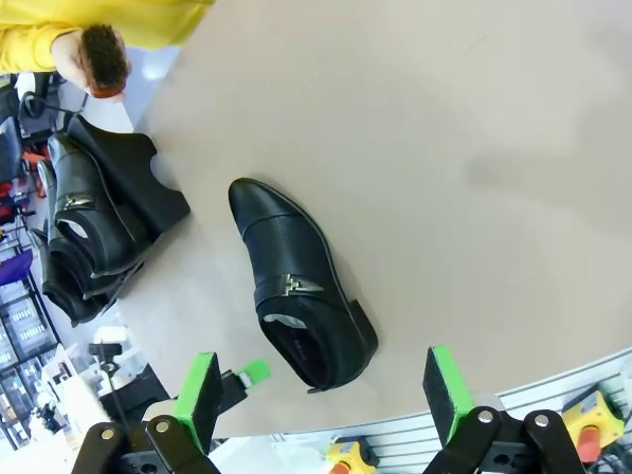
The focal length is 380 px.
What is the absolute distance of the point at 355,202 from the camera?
0.414 meters

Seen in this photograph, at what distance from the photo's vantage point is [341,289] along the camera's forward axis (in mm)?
429

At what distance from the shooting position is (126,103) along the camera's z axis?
217.5cm

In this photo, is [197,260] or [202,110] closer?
[202,110]

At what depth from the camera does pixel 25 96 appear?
92.08 inches

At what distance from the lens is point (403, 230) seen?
0.390 metres

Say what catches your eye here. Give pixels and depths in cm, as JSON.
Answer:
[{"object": "stand", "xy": [140, 158], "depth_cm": 55.0}]

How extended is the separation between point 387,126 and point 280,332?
244mm

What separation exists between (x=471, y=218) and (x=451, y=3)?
0.205 meters

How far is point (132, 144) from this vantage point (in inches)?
21.62

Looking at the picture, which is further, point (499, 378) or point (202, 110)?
point (202, 110)

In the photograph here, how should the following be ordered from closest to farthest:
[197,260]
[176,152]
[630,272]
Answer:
[630,272] < [176,152] < [197,260]

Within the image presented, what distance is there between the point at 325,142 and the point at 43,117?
366.7 cm

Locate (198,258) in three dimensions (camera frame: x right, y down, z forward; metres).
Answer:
(-0.190, 0.034, 0.604)

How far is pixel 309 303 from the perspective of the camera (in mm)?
390

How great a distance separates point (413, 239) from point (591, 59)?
0.821 ft

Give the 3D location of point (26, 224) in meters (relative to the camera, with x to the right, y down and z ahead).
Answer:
(-4.226, -0.213, 4.507)

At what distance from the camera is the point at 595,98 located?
0.248m
